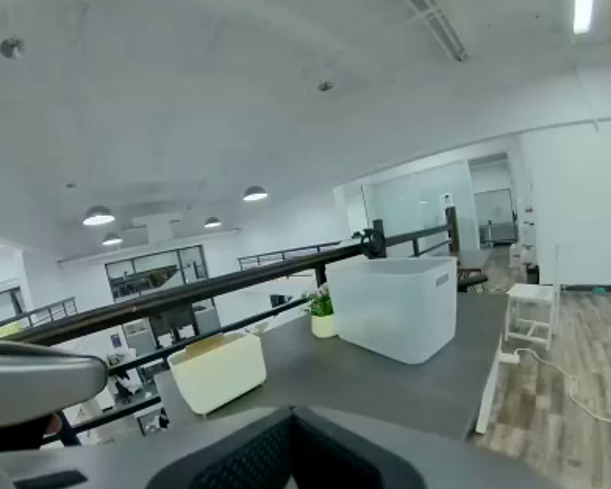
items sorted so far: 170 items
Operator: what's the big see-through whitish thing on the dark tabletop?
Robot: it's a translucent plastic bin.
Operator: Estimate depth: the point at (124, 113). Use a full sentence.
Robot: The depth at the point at (124, 113) is 9 feet.
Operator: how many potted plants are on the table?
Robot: just one
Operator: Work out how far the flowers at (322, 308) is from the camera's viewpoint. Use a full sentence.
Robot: Looking through the camera, the flowers at (322, 308) are about 3 feet away.
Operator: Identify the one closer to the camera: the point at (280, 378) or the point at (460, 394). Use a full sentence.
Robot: Comparing the point at (280, 378) and the point at (460, 394), the smaller distance from the camera belongs to the point at (460, 394).
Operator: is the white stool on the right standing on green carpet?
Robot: no, the floor under the stool is wood-look planks, not green carpet.
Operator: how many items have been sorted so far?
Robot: 170 items have been sorted so far.
